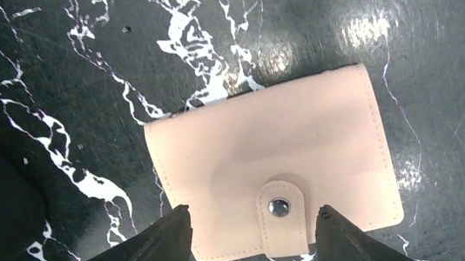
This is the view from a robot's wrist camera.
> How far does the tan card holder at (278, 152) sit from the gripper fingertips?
Around 3.5 centimeters
